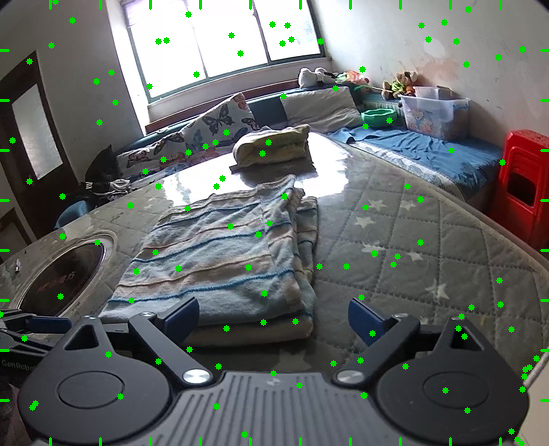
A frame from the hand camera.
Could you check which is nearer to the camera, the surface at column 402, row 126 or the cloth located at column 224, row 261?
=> the cloth located at column 224, row 261
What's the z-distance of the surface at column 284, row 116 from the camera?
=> Around 205 cm.
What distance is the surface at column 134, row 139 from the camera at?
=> Approximately 194 cm.
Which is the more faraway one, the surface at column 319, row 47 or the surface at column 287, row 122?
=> The surface at column 319, row 47 is farther.
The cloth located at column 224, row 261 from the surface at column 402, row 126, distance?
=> Just about 184 cm.
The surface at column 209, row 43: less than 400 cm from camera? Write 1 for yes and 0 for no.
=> 1
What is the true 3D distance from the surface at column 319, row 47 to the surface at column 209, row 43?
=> My estimate is 129 cm.
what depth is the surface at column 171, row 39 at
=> It's roughly 221 cm from the lens.
